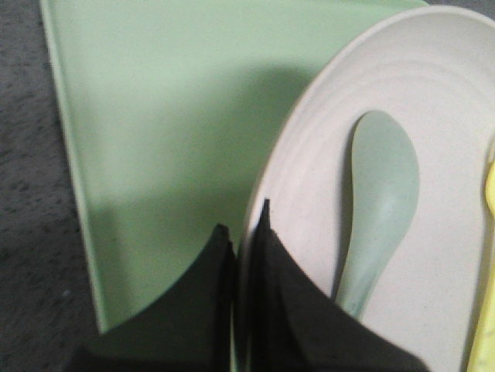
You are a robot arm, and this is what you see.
Q: How far does the green spoon extend at its longest? No need to be exact.
A: Around 81 mm long.
